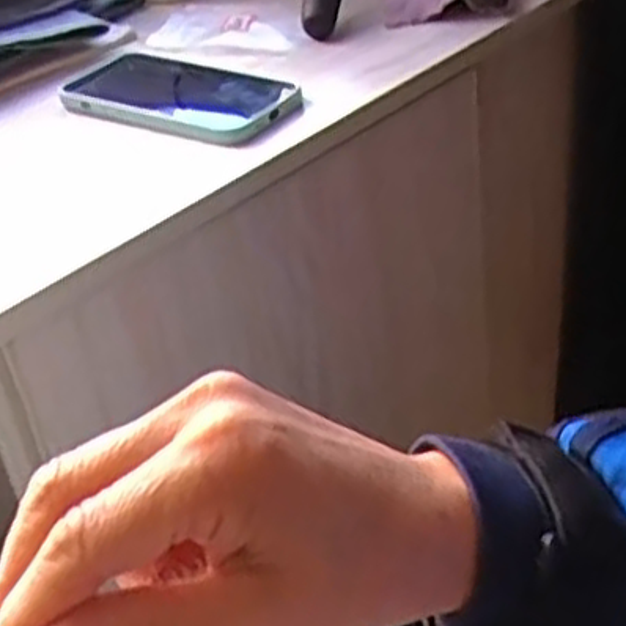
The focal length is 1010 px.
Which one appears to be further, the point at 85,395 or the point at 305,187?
the point at 305,187

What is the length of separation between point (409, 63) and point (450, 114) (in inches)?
1.92

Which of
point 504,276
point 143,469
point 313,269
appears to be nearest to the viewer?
point 143,469

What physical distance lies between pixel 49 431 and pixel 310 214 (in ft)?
0.708

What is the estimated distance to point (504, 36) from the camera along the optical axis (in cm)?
73.9

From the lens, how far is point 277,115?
64.9 cm

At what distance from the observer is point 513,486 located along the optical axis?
0.289 metres

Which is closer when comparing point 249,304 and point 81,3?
point 249,304

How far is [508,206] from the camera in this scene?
0.910 m

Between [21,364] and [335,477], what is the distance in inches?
12.81

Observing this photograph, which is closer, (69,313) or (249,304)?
(69,313)

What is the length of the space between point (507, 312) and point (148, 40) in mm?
431

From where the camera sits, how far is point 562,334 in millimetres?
1030

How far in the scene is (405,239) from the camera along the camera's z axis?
761 mm

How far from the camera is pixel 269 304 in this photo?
2.171 ft

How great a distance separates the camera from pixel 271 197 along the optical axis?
628 mm

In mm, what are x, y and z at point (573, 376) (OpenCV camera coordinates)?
(273, 67, 1050)

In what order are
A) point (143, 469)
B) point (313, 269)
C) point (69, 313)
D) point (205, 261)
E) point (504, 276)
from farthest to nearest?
1. point (504, 276)
2. point (313, 269)
3. point (205, 261)
4. point (69, 313)
5. point (143, 469)

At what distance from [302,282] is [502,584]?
418 millimetres

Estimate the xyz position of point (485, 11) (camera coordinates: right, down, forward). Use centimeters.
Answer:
(12.9, -22.5, 74.5)

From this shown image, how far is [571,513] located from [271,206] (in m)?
0.382

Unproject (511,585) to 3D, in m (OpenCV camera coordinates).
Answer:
(0.054, 0.074, 0.275)

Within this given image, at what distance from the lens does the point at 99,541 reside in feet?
0.765
